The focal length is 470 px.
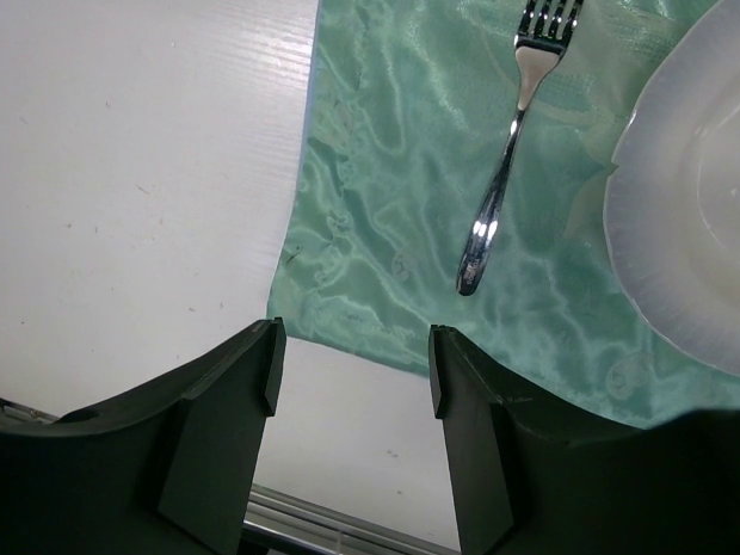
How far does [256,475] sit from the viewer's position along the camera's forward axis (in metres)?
0.409

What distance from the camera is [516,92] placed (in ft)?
0.796

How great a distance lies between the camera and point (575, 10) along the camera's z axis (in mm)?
223

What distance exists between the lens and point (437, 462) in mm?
357

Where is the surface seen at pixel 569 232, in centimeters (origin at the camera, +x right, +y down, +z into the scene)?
(11.2, -2.5, 26.1)

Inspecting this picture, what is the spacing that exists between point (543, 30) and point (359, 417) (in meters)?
0.278

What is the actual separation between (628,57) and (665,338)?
142mm

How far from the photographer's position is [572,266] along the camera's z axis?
0.877 ft

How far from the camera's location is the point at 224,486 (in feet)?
0.337

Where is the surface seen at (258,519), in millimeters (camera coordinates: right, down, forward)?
(-104, 225, 432)

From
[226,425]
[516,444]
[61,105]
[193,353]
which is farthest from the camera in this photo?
[193,353]

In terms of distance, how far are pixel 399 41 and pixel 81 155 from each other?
23.2 cm

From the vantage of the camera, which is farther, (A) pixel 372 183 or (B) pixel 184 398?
(A) pixel 372 183

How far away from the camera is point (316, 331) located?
1.075ft

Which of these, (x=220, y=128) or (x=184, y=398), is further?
(x=220, y=128)

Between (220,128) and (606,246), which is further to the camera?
(220,128)

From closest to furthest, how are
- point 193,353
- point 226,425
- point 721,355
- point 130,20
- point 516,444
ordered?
point 516,444 < point 226,425 < point 721,355 < point 130,20 < point 193,353

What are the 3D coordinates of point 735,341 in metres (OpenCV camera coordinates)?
(0.188, 0.033, 0.237)

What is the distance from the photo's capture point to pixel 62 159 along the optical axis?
32.8cm

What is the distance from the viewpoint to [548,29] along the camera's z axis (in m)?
0.228

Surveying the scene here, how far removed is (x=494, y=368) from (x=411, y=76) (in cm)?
19.6

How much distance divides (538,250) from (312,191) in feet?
0.459

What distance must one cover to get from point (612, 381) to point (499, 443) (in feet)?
0.829
